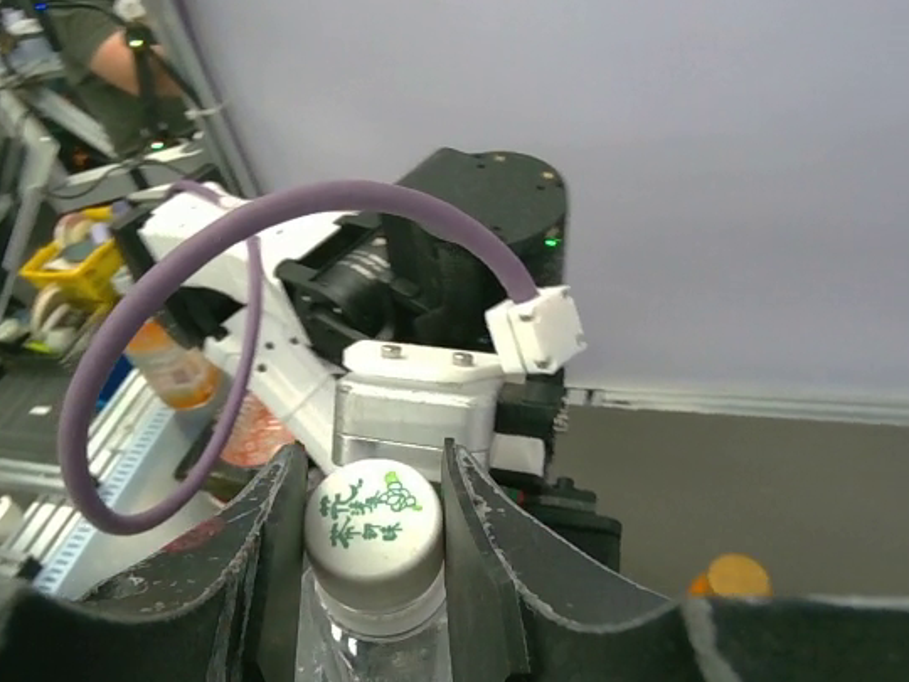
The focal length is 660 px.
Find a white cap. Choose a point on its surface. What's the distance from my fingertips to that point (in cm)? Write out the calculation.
Where the fingertips would meet: pixel (378, 459), depth ~ 14.9 cm
White cap: pixel (374, 519), depth ~ 13.1 cm
Ahead = object depth - fingertip depth = 13.1 - 14.9 = -1.8 cm
Right of the fingertips ~ 0.0 cm
Down from the fingertips ~ 1.0 cm
Distance = sqrt(ahead**2 + right**2 + down**2) = sqrt((-1.8)**2 + 0.0**2 + 1.0**2) = 2.1 cm
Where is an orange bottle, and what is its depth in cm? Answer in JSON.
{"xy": [180, 376], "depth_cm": 85.3}
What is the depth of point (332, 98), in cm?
65.3
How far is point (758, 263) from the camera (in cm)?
63.9
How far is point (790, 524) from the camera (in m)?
0.590
